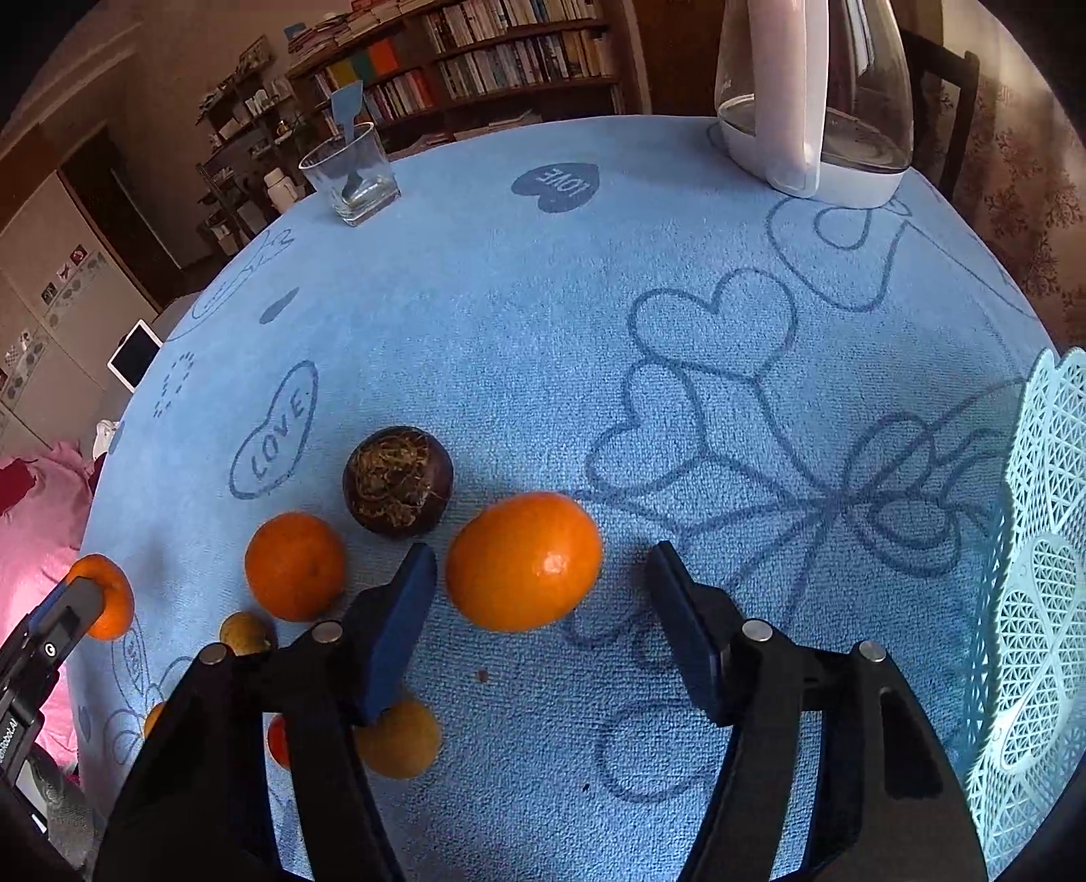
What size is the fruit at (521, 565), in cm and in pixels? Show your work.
Physical size ≈ 4.3 cm
Edges: (462, 613), (586, 513)
Size in pixels = sqrt((586 - 462)^2 + (613 - 513)^2) = 159 px
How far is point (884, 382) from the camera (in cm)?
12.4
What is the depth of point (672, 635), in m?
0.09
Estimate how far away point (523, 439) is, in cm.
15.2
